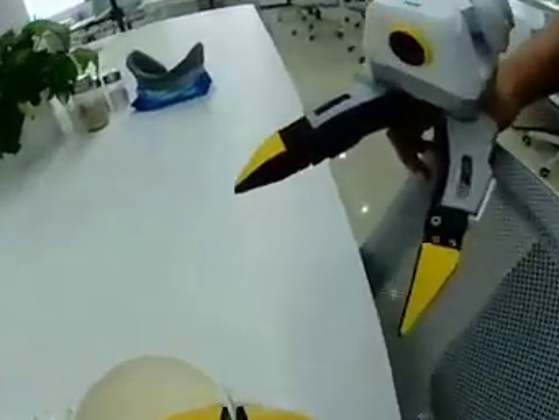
Point 192,7 is how far from the camera? Report lengths in mm. A rough figure will do. Number only.
2937
So is point 384,161 further from the camera than 970 millimeters, would you say? Yes or no?
Yes
Determine whether point 487,260 or point 69,128 is closer to the camera.
point 487,260
Which is nearer to the camera, would you say: point 346,22 or point 266,174?
point 266,174
how far away is point 69,128 from point 384,161
Report lengths in mm. A rough figure will do. Number only.
1617
What is the distance between the camera and point 510,388? Report lengths in mm. A rough figure will do. Number only.
187
